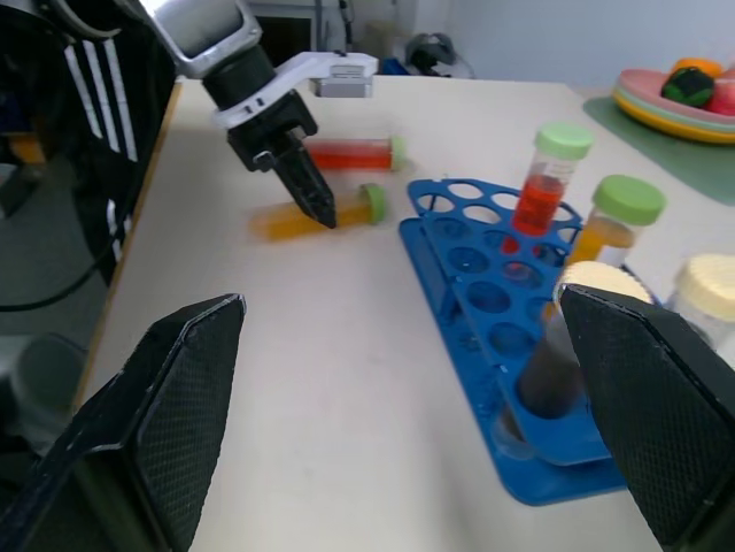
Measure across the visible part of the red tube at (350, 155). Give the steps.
Real span ≈ 3.0 cm
Edge pixels: (350, 140), (350, 170)
Span in the image = 170 − 140 = 30 px
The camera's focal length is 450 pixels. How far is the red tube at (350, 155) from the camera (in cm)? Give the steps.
Distance = focal length × real span / span in the image = 450 × 3.0 / 30 = 45.0 cm
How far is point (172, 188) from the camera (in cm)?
41.6
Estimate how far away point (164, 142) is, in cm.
49.0
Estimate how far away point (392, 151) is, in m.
0.46
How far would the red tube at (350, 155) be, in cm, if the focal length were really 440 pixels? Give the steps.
Distance = focal length × real span / span in the image = 440 × 3.0 / 30 = 44.0 cm
